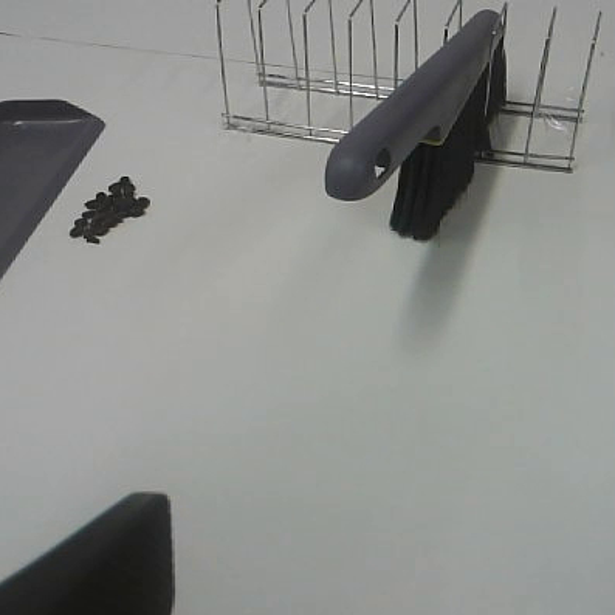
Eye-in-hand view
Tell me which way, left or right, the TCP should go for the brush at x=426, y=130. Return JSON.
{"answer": "right"}
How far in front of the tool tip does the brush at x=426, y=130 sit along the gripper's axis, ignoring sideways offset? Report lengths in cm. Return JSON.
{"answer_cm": 39.2}
